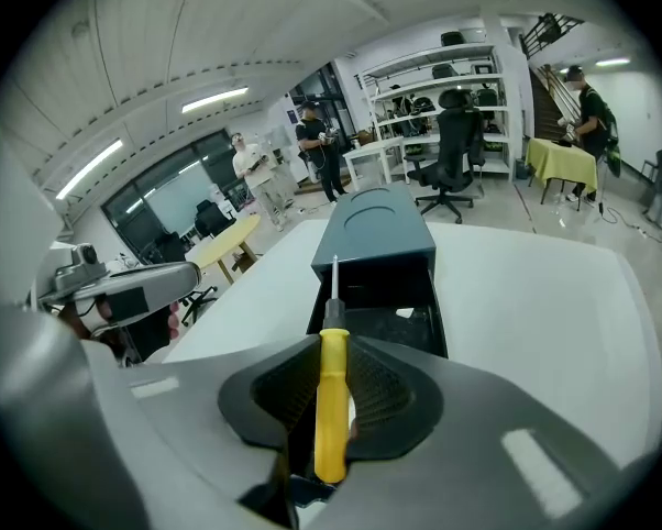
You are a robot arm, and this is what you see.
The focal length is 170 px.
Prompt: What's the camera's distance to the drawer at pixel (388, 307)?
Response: 0.21 m from the camera.

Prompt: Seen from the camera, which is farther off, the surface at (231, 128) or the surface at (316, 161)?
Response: The surface at (231, 128), by depth.

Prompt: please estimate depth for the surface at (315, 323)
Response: The depth is 0.18 m.

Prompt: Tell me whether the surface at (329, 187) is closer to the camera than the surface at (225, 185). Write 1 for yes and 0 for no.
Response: 1

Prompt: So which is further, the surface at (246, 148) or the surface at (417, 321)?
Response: I think the surface at (246, 148).

